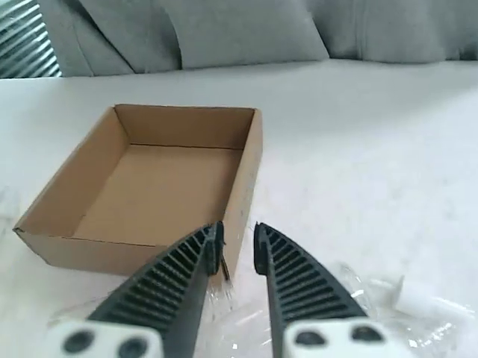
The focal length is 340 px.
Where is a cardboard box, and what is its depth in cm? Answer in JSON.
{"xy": [157, 173], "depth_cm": 36.8}
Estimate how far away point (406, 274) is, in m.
0.25
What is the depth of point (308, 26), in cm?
47.0
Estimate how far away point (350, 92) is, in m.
0.44
